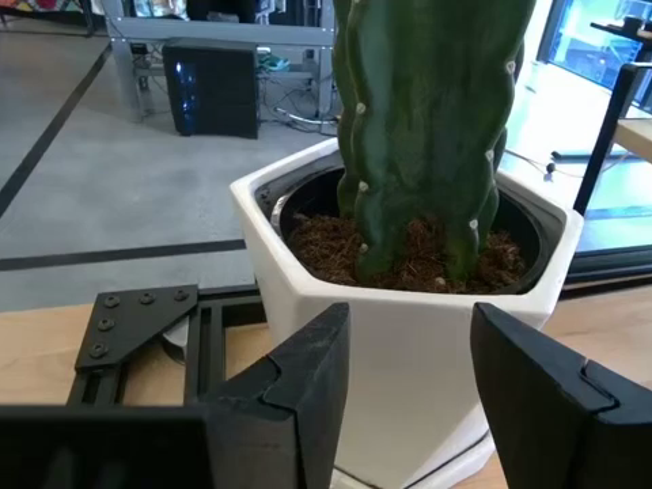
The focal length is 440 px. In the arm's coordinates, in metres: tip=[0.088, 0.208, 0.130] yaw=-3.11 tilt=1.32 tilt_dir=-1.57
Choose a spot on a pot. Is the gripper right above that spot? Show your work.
Pot: at (416, 442)
Where the gripper would land: below the picture
Error right in the picture ≈ 0.019 m
Error up in the picture ≈ 0.027 m
Picture right, in the arm's axes = (cos(yaw), sin(yaw)) = (cos(-3.11), sin(-3.11)) = (-1.000, -0.032)
Picture up, in the arm's axes = (-sin(yaw), cos(yaw)) = (0.032, -1.000)
Move = error right × picture right + error up × picture up = 0.019 × (-1.000, -0.032) + 0.027 × (0.032, -1.000) = (-0.018, -0.028) m
Target = tip + move = (0.088, 0.208) + (-0.018, -0.028) = (0.070, 0.180) m
Distance to move = √((-0.018)² + (-0.028)²) = 0.033 m
Lined up (within 0.02 m)? 0.033 ≥ 0.02, so no
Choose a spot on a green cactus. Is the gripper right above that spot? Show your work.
Green cactus: at (425, 52)
Where the gripper would land: below the picture
Error right in the picture ≈ -0.001 m
Error up in the picture ≈ 0.062 m
Picture right, in the arm's axes = (cos(yaw), sin(yaw)) = (cos(-3.11), sin(-3.11)) = (-1.000, -0.032)
Picture up, in the arm's axes = (-sin(yaw), cos(yaw)) = (0.032, -1.000)
Move = error right × picture right + error up × picture up = -0.001 × (-1.000, -0.032) + 0.062 × (0.032, -1.000) = (0.003, -0.062) m
Target = tip + move = (0.088, 0.208) + (0.003, -0.062) = (0.091, 0.146) m
Distance to move = √(0.003² + (-0.062)²) = 0.062 m
Lined up (within 0.02 m)? 0.062 ≥ 0.02, so no
